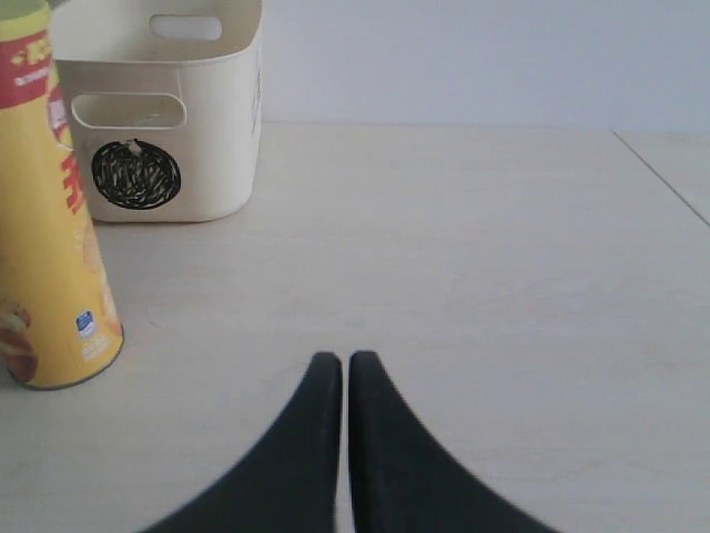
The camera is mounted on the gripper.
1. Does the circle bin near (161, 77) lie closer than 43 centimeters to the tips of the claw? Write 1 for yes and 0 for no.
1
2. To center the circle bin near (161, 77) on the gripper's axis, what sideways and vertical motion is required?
left 13.2 centimeters and up 4.6 centimeters
